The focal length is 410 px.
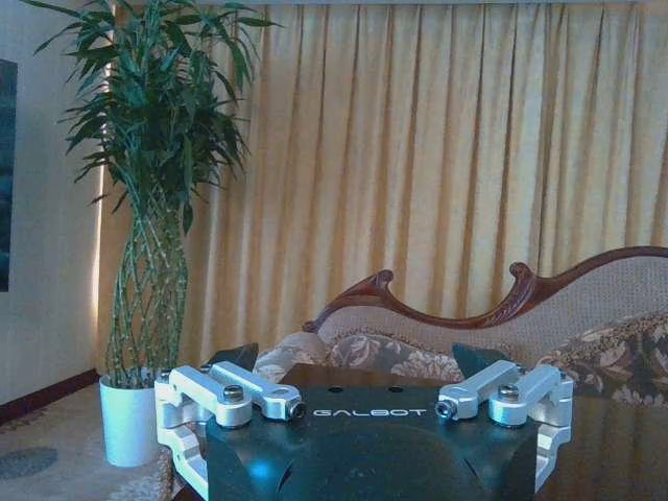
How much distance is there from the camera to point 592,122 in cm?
217.8

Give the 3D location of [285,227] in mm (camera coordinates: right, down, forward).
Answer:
(-298, -167, 2406)

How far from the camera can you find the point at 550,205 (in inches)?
85.86

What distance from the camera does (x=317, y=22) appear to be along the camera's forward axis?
92.27 inches

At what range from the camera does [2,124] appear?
65.00 inches

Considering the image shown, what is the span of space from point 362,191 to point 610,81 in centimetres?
142.6

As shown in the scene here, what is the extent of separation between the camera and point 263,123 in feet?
7.851

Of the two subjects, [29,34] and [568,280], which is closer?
[568,280]

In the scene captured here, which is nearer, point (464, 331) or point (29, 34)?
point (464, 331)

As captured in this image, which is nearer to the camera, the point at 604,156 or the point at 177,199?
the point at 177,199

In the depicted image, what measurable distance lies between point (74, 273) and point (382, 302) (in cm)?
183.2

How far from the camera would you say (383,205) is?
7.602 ft

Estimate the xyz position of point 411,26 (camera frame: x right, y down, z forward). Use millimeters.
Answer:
(418, -1274, 2271)

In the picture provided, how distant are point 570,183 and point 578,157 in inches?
5.74

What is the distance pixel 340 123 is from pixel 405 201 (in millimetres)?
580

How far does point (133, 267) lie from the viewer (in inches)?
69.16

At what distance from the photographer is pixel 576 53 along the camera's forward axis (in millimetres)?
2169

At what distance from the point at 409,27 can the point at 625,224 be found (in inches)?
61.97

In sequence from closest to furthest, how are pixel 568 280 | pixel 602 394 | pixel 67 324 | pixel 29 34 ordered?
pixel 602 394 < pixel 568 280 < pixel 29 34 < pixel 67 324

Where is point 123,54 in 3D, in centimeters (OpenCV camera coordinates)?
(-85.5, -80.7, 163.5)

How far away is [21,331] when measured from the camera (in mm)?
2066

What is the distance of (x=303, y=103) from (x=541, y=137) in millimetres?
1312

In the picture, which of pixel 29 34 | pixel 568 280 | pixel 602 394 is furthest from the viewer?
pixel 29 34
